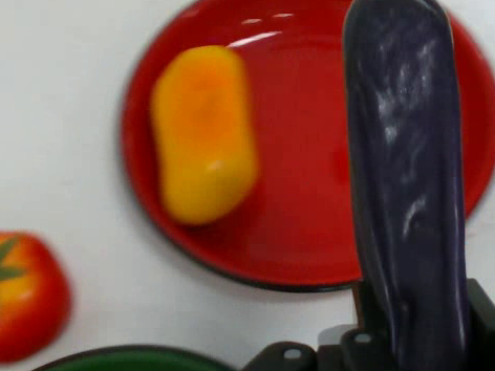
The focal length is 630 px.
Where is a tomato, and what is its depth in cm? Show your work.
Pixel: (17, 297)
Edge pixels: (26, 233), (26, 357)
Size in the image = 357 - 233 = 124 px
Real size ~ 6.9 cm
Depth = focal length * real size / size in the image = 630 * 6.9 / 124 = 35.1 cm
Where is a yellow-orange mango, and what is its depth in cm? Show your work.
Pixel: (201, 134)
Edge pixels: (154, 141), (254, 129)
Size in the image = sqrt((254 - 154)**2 + (141 - 129)**2) = 101 px
Real size ~ 6.3 cm
Depth = focal length * real size / size in the image = 630 * 6.3 / 101 = 39.3 cm
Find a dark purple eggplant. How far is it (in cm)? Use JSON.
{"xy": [405, 192], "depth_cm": 16.6}
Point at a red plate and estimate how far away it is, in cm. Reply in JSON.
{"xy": [297, 239], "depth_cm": 40.4}
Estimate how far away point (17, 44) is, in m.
0.473
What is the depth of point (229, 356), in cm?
38.0
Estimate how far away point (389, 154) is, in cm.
16.7
